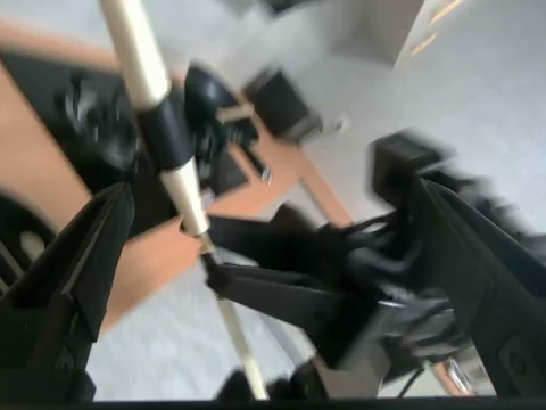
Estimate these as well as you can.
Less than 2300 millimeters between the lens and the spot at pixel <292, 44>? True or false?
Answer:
True
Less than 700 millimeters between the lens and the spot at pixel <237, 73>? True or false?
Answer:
False
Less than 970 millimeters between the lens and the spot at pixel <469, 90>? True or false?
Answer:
False
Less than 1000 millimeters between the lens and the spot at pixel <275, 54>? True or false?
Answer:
False
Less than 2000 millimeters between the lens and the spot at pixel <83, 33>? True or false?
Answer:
True
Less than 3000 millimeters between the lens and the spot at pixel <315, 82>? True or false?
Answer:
True
